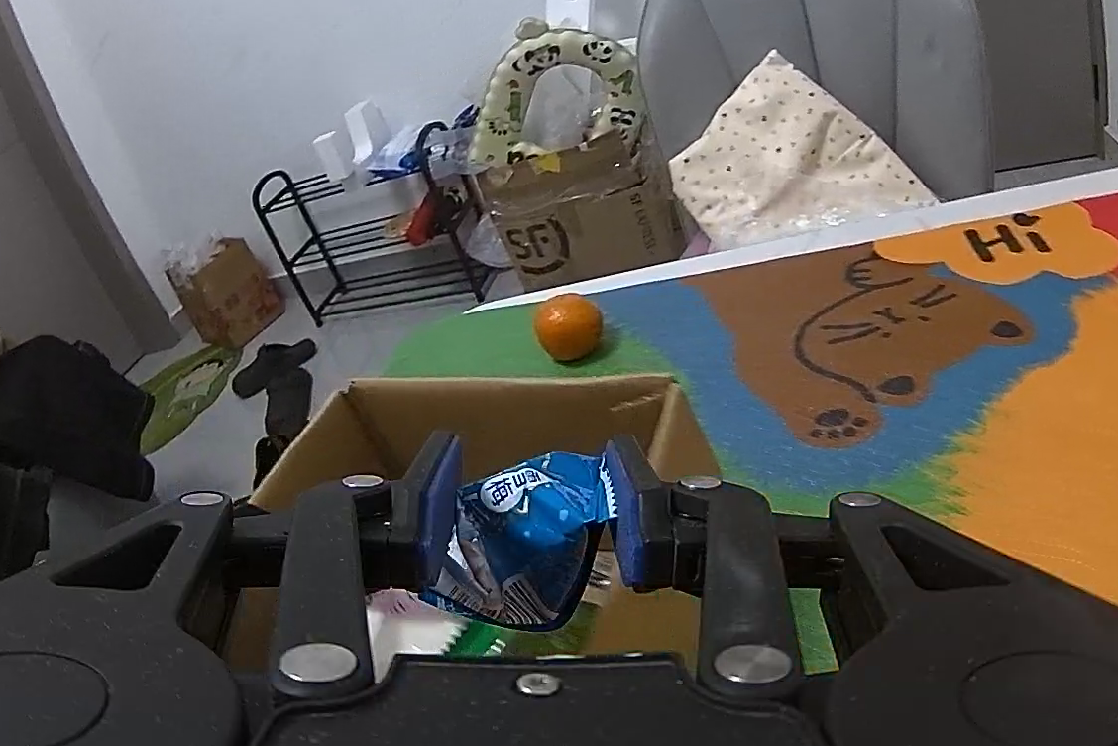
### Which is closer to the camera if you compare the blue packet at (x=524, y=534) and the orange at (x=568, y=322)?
The blue packet

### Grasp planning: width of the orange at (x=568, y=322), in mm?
Approx. 41 mm

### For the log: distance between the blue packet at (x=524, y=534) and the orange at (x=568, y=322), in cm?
Approx. 32.5 cm

